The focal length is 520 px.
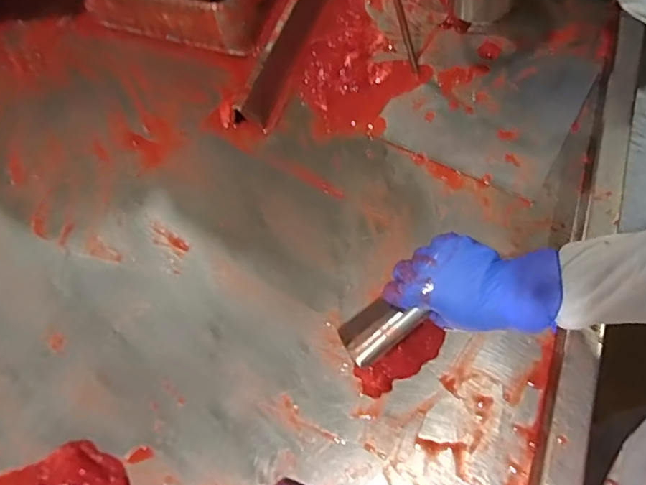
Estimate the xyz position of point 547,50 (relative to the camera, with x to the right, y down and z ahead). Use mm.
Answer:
(334, -286, 704)

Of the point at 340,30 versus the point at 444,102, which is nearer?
the point at 444,102

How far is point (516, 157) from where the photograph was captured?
25.48 inches

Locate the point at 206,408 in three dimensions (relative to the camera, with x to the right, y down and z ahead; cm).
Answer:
(-12.0, 17.7, 62.7)

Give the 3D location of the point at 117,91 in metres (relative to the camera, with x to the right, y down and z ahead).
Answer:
(-0.300, -0.231, 0.827)

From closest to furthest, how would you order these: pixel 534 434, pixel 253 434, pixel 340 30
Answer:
pixel 534 434 → pixel 253 434 → pixel 340 30

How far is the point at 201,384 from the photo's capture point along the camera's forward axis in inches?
25.22

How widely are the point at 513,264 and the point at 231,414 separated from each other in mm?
354

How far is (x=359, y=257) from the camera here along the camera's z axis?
2.138 feet

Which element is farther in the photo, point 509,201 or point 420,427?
point 509,201

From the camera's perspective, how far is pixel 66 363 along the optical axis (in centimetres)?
69.5

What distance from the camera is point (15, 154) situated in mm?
808

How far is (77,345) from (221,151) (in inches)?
11.61

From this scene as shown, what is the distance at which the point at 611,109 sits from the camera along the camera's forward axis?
1.952 feet

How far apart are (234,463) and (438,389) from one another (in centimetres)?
22.6

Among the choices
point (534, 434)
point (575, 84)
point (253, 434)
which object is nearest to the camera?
point (534, 434)

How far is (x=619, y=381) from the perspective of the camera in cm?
109.5

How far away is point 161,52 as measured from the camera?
0.838m

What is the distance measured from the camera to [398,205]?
0.664m

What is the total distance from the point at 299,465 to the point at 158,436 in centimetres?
16.1

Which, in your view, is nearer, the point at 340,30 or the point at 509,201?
the point at 509,201

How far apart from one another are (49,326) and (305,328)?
1.035 feet

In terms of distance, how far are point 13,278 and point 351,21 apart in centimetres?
57.9
